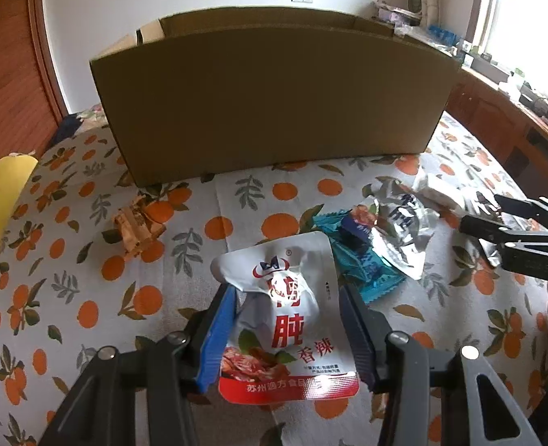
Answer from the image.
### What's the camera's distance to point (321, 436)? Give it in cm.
I'd estimate 9.3 cm.

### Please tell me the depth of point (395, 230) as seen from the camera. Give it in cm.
15.8 cm, roughly.

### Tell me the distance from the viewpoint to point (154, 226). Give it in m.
I'd estimate 0.154 m.

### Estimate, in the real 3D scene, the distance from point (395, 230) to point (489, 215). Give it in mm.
~125 mm

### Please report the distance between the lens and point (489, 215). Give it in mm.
175 mm from the camera.

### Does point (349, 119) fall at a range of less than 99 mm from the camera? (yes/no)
No.

